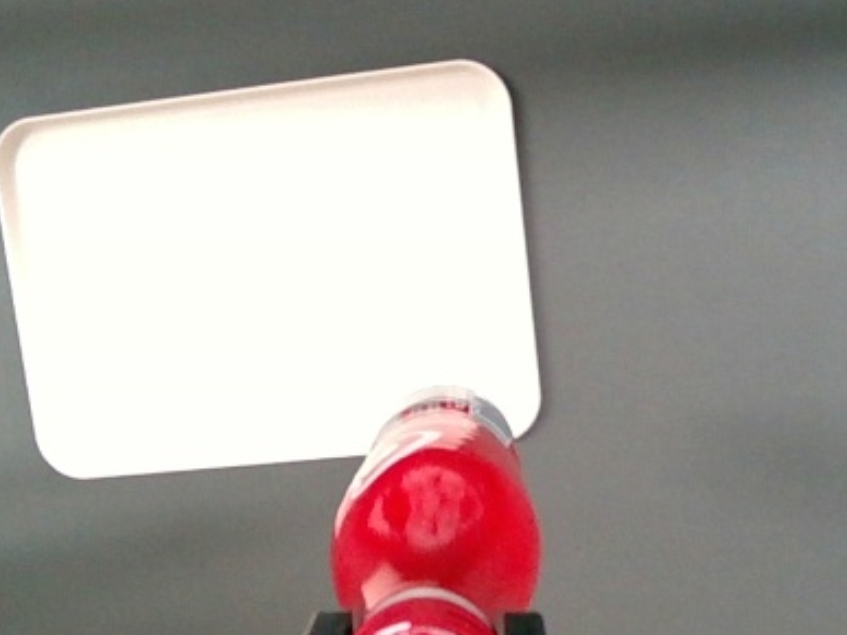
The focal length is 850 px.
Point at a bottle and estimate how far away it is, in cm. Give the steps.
Location: (438, 550)
Endpoints: (338, 592), (532, 592)
Apparent size = 532 − 338 = 194 px
Physical size ≈ 4.2 cm
Distance from the camera = focal length × physical size / apparent size = 850 × 4.2 / 194 = 18.4 cm
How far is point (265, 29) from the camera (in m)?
0.58
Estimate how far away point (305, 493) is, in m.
0.62
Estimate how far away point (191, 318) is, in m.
0.61
